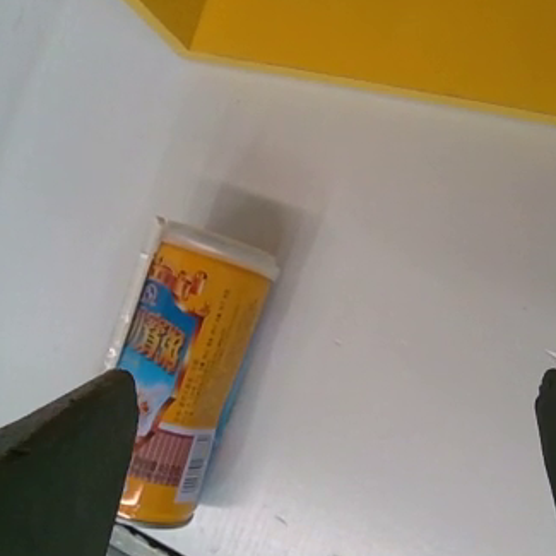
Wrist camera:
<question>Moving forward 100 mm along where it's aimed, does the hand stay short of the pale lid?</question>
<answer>yes</answer>
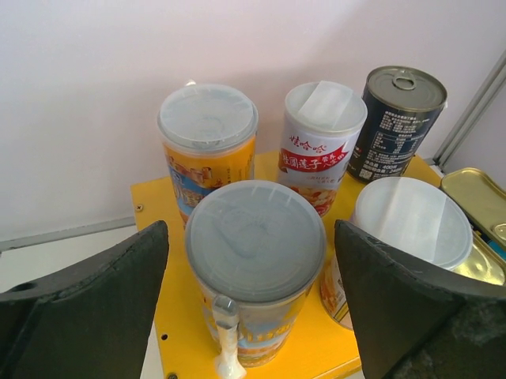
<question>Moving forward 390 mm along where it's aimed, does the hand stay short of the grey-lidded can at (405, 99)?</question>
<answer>no</answer>
